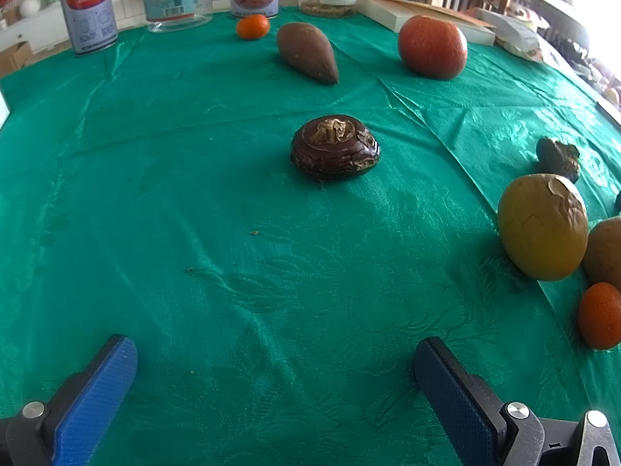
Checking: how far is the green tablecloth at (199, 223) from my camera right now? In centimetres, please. I'd estimate 14.7 cm.
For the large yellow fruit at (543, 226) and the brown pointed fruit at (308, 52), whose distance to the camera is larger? I think the brown pointed fruit.
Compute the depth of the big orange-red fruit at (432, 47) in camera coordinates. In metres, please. I'd estimate 0.223 m.
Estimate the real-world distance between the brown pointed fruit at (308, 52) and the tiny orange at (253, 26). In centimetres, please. I'd say 10.7 cm.
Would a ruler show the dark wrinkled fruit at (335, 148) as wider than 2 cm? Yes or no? Yes
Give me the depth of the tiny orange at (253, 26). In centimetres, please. Approximately 28.1 cm.
